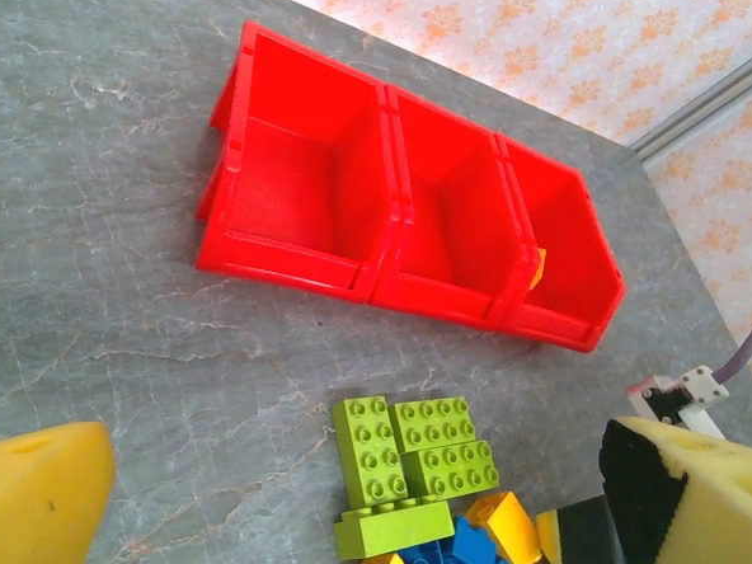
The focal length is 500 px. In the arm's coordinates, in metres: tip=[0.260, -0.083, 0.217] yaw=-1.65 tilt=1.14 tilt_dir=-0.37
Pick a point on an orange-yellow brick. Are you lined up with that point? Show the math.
Orange-yellow brick: at (498, 513)
Where the gripper would land if it went straight down: (133, 540)
Error right in the picture ~ 0.213 m
Error up in the picture ~ 0.023 m
Picture right, in the arm's axes = (cos(yaw), sin(yaw)) = (cos(-1.65), sin(-1.65)) = (-0.079, -0.997)
Picture up, in the arm's axes = (-sin(yaw), cos(yaw)) = (0.997, -0.079)
Move = error right * picture right + error up * picture up = 0.213 * (-0.079, -0.997) + 0.023 * (0.997, -0.079) = (0.006, -0.214) m
Target = tip + move = (0.260, -0.083) + (0.006, -0.214) = (0.266, -0.297) m
Distance to move = sqrt(0.006**2 + (-0.214)**2) = 0.214 m
Lined up (within 0.02 m)? 0.214 >= 0.02, so no
